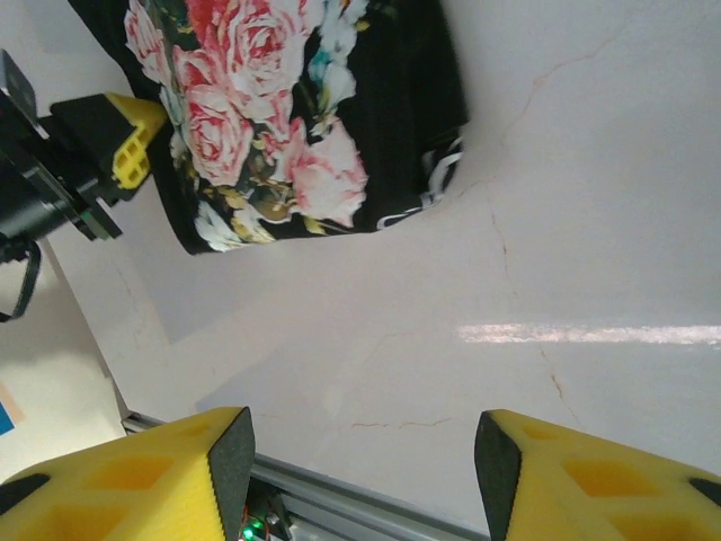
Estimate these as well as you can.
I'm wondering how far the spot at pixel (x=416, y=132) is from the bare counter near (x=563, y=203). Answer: 0.072 metres.
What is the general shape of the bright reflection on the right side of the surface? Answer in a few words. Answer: A long, thin horizontal streak
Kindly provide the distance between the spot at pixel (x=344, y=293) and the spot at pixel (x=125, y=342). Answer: 0.433 metres.
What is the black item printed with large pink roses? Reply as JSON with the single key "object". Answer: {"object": "cloth"}
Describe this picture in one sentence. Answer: A black cloth with a pink floral print lies on a glossy white marbled surface, with a second robot gripper touching its left side and two yellow gripper fingers in the foreground.
